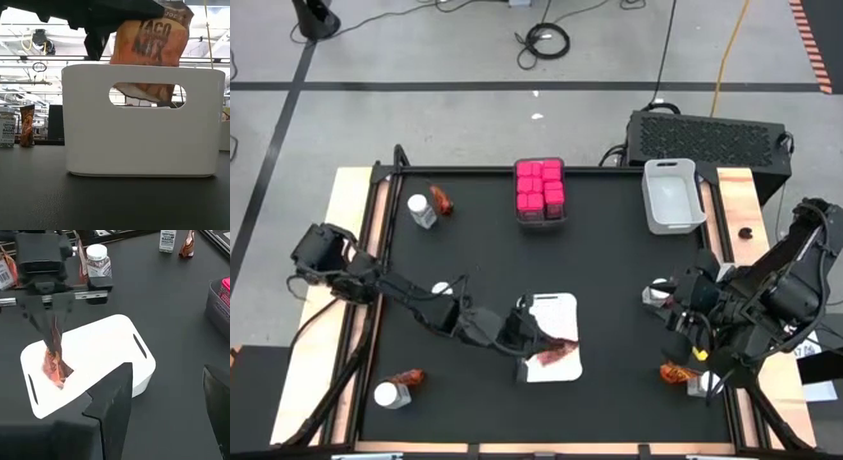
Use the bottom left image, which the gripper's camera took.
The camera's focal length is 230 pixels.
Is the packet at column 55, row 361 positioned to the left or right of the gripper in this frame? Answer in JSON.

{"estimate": "left"}

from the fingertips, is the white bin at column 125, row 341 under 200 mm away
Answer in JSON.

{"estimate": false}

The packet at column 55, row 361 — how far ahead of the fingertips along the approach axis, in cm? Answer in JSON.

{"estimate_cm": 16.5}

